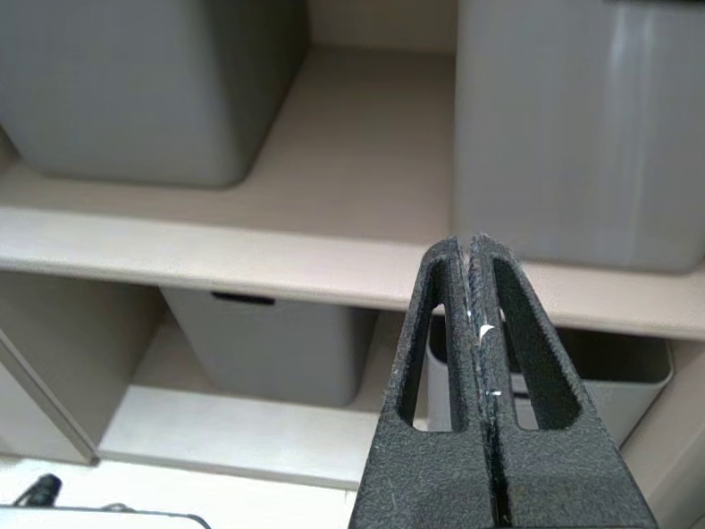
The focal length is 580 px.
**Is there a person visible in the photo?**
No, there is not.

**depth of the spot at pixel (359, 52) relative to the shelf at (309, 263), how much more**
23.5 centimeters

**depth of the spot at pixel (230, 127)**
54.8 centimeters

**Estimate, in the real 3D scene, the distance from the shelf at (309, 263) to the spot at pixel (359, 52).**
36.4 centimeters

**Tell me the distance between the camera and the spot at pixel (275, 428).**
85.2 centimeters

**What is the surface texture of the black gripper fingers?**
The black gripper fingers have a rough, grainy texture.

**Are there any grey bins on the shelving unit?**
Yes, there are grey bins on the shelving unit.

